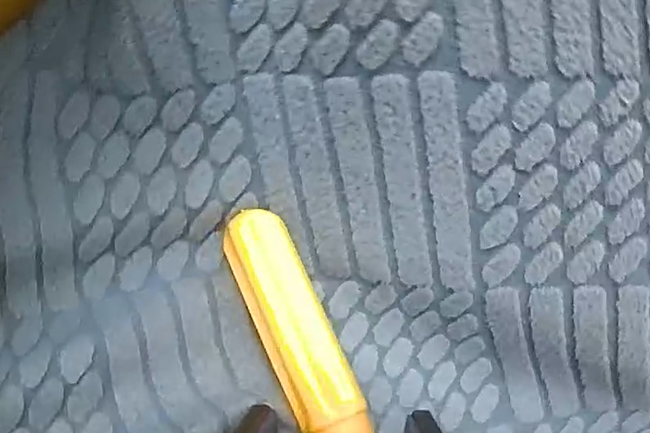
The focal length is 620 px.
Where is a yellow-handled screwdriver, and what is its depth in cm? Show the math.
Position in the image: (297, 335)
Edge pixels: (292, 410), (356, 381)
Apparent size = √((356 − 292)² + (410 − 381)²) = 70 px
Actual size ≈ 2.0 cm
Depth = focal length × actual size ÷ apparent size = 620 × 2.0 ÷ 70 = 17.7 cm
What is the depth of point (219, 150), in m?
0.175
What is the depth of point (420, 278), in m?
0.189
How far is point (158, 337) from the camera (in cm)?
17.7
